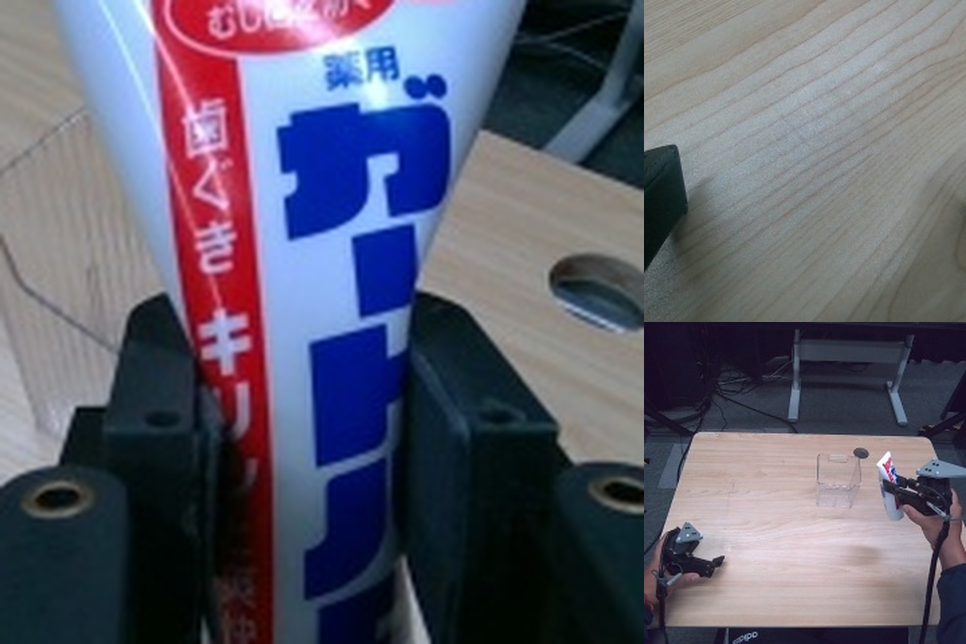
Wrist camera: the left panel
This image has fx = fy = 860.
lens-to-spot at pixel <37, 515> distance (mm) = 65
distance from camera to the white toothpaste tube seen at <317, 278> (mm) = 85
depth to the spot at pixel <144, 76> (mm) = 78
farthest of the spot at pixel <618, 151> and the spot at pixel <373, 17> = spot at pixel <618, 151>
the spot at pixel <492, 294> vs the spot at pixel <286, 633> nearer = spot at pixel <286, 633>
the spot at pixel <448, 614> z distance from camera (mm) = 83
